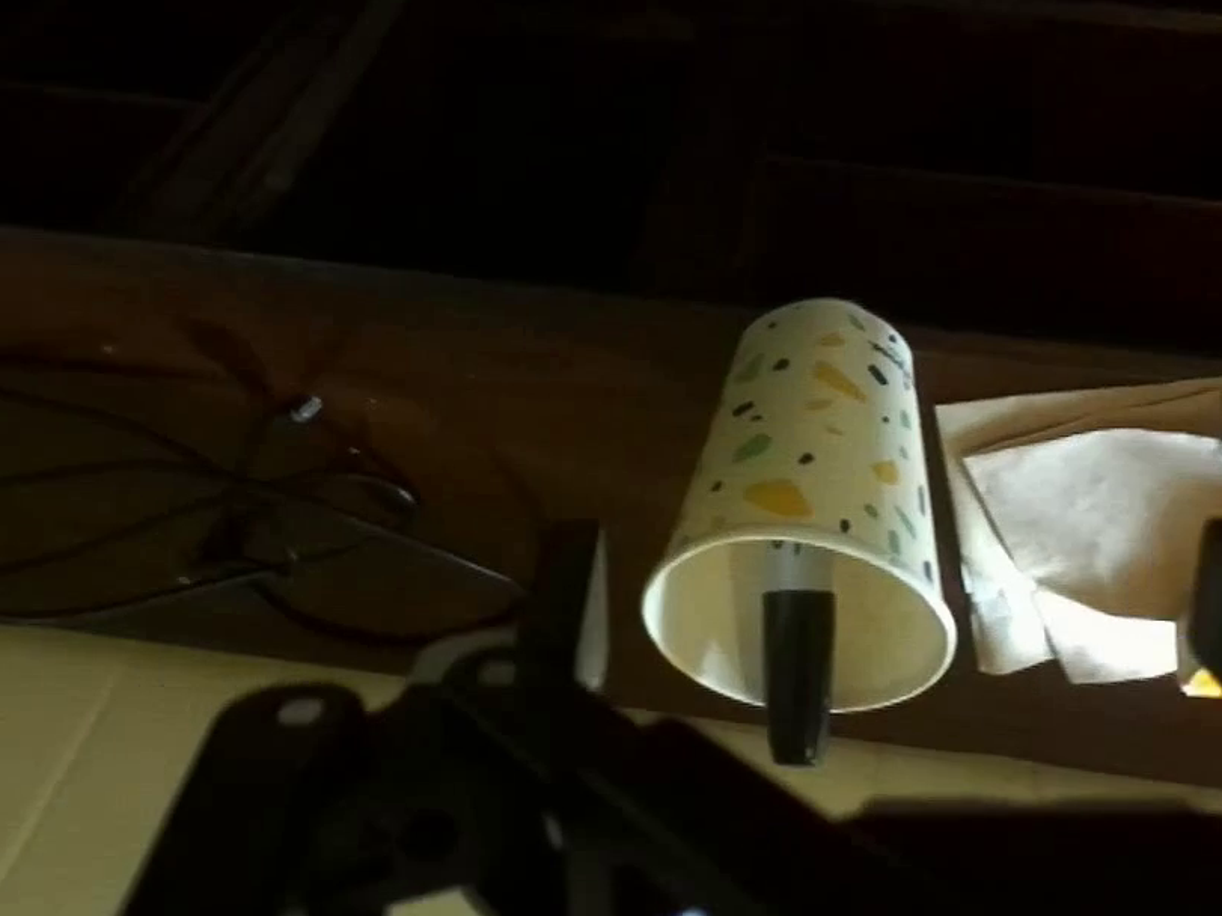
| the cabinet @ (576,393) z-depth | 0.42 metres |
| object length the white cup @ (812,449) | 0.14 metres |
| the white cup @ (812,449) - width | 0.08 metres |
| measured distance the white cup @ (812,449) to the cabinet @ (576,393) | 0.14 metres |
